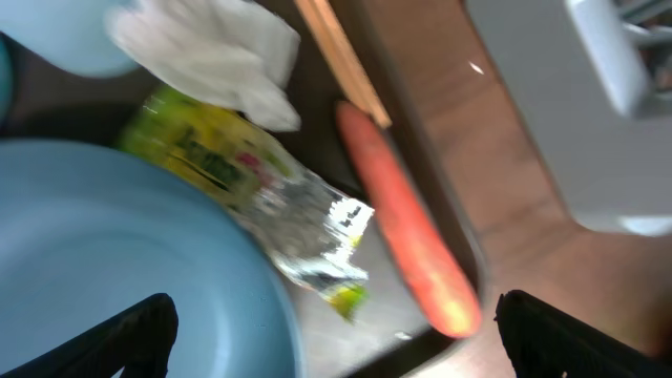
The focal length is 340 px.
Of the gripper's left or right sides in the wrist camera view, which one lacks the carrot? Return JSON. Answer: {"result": "left"}
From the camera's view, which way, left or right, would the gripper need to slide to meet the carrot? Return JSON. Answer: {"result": "right"}
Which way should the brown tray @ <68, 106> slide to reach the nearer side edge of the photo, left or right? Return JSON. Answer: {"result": "left"}
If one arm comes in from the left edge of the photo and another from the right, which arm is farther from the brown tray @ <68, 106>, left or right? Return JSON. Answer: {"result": "right"}
